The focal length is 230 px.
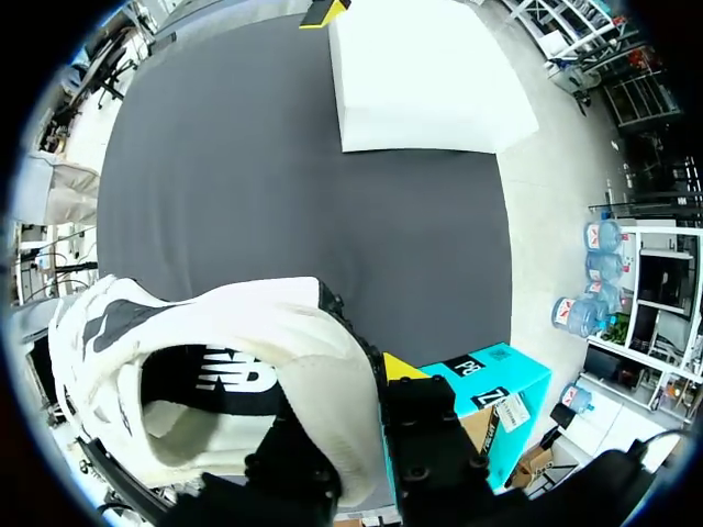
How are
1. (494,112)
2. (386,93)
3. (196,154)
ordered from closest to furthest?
(386,93) → (494,112) → (196,154)

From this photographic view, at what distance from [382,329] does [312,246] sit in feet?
0.589

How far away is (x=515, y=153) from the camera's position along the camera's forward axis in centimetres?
38.6

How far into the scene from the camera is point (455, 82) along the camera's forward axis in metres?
0.216

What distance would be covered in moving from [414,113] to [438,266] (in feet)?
0.816

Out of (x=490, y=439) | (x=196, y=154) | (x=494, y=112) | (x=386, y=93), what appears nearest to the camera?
(x=386, y=93)

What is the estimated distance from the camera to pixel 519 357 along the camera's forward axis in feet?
1.139

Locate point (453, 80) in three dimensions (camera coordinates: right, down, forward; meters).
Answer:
(0.114, -0.254, 0.215)

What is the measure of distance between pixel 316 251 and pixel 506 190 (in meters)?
0.389

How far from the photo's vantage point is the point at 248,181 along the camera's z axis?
325 mm

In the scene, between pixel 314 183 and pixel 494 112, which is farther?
pixel 314 183

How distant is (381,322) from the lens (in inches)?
14.92

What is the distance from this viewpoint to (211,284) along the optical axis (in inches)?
13.01

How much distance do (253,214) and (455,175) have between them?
35.5cm

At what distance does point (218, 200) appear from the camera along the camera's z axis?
31.9cm

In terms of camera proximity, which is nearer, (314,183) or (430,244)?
(314,183)

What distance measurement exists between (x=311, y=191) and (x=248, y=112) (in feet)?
0.698

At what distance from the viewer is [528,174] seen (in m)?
0.395

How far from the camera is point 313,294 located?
12.5cm

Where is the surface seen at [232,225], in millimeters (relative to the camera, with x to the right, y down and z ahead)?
(-223, -73, 328)

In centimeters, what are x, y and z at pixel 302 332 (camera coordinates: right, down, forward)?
(-2.4, 2.2, 7.9)

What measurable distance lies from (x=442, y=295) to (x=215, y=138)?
50.7 cm
